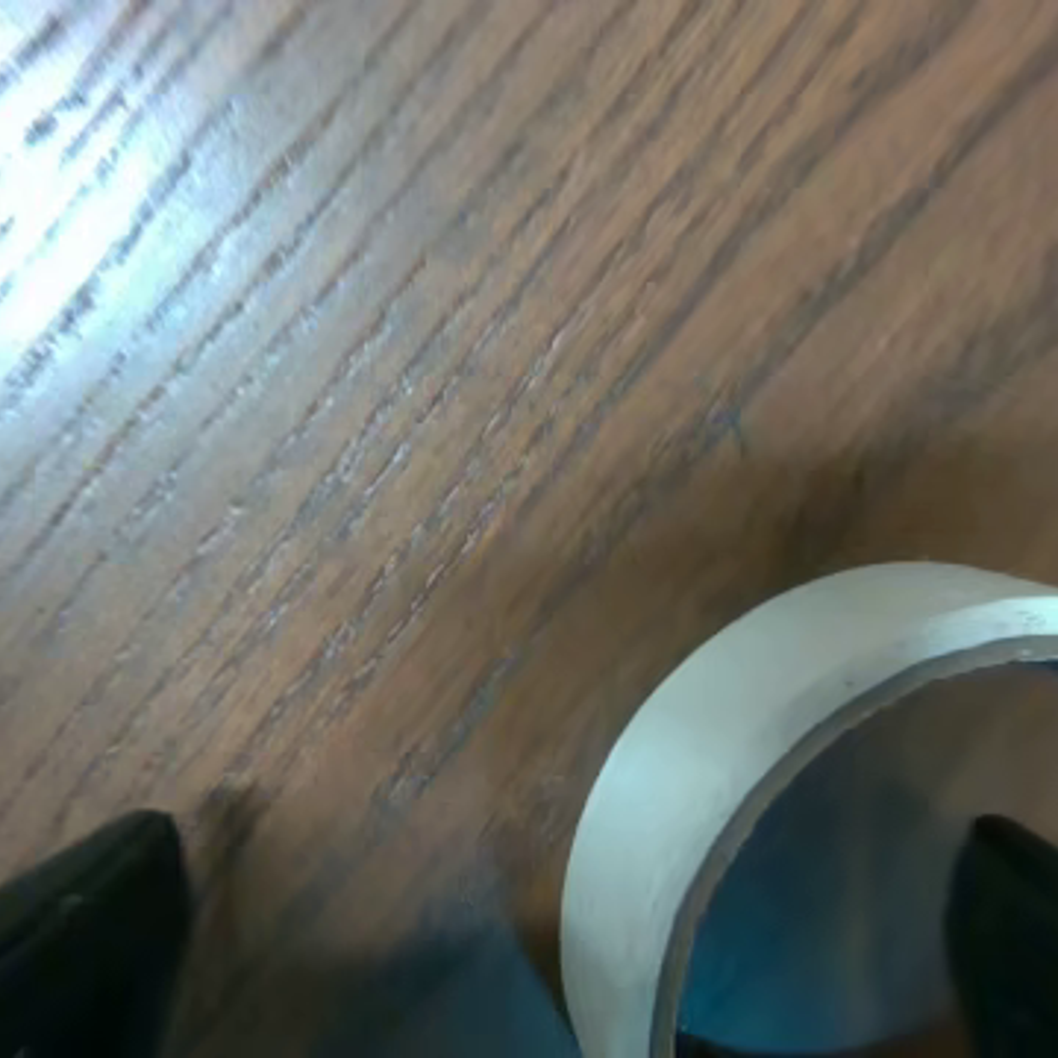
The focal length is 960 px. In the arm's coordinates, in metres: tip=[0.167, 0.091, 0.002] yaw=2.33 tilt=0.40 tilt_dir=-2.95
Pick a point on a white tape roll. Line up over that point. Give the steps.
White tape roll: pixel (883, 630)
Spot straight below the gripper: (517, 793)
Gap right in the image ~ 0.035 m
Gap up in the image ~ 0.024 m
Image right, in the arm's axes = (cos(yaw), sin(yaw)) = (cos(2.33), sin(2.33)) = (-0.688, 0.725)
Image up, in the arm's axes = (-sin(yaw), cos(yaw)) = (-0.725, -0.688)
Move = gap right * image right + gap up * image up = 0.035 * (-0.688, 0.725) + 0.024 * (-0.725, -0.688) = (-0.041, 0.009) m
Goal = tip + move = (0.167, 0.091) + (-0.041, 0.009) = (0.126, 0.100) m
Length of the move = sqrt((-0.041)**2 + 0.009**2) = 0.042 m
Lined up already (within 0.02 m)? 0.042 >= 0.02, so no
